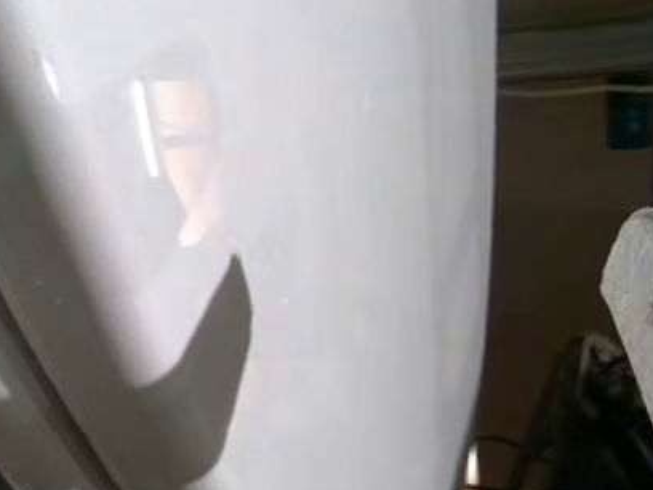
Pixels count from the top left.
Measure the surface at (530, 28) to the surface at (565, 72), straight line. Answer in inches.
3.9

What's the range from the camera to the surface at (552, 2), in inches?
62.7

I need to know: is the surface at (135, 409) over 4.1 inches from the camera?
yes

The surface at (565, 72) is how far from the camera, in inches?
60.5

please estimate depth for the surface at (234, 130)
Answer in inches.
7.1

Between the surface at (530, 28) and the surface at (200, 216), which is nearer the lens?
surface at (200, 216)

The surface at (143, 441): more than 3.7 inches from the lens or not?
yes

Estimate how far the surface at (200, 216) lies from the surface at (552, 2) in the physical scene. Answer in inches.
59.2

